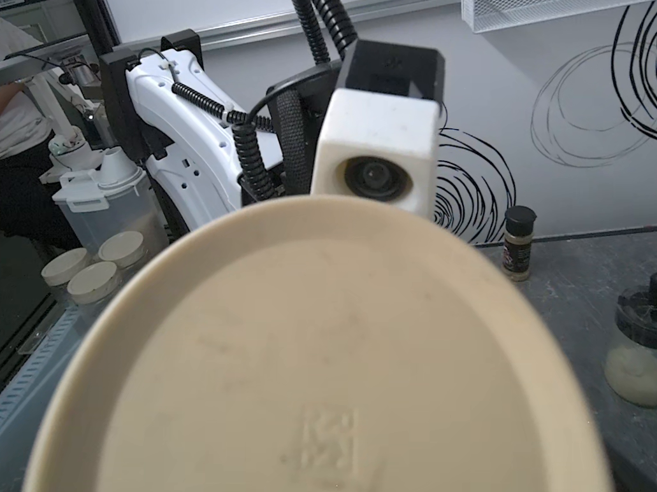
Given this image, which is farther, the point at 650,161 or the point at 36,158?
the point at 36,158

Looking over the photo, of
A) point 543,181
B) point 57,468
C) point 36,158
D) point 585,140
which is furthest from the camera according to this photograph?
point 36,158

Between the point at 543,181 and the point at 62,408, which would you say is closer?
the point at 62,408

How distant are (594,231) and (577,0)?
38.0 cm

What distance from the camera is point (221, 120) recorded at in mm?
358

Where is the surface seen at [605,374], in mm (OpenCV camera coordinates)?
(326, 138, 519)

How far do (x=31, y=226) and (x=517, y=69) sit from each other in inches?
58.66

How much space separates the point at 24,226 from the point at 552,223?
5.051ft

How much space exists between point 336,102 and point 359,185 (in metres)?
0.022

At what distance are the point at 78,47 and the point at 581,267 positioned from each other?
978 millimetres

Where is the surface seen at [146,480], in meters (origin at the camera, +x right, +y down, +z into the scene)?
(-0.026, 0.031, 0.066)

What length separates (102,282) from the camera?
2.395 ft

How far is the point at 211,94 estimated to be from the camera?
36.8 centimetres

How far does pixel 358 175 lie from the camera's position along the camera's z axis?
11.5 cm

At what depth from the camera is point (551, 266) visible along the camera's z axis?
67.0cm

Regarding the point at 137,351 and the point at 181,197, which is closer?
the point at 137,351

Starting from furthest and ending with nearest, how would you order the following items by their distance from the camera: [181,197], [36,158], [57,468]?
[36,158] → [181,197] → [57,468]

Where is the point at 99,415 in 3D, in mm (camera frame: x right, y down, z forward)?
(-35, 24, 70)

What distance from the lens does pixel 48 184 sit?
1369 millimetres

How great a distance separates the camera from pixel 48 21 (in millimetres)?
768

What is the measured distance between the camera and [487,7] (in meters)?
0.522

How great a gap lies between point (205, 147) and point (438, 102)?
291mm

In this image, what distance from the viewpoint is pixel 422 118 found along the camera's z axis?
108mm
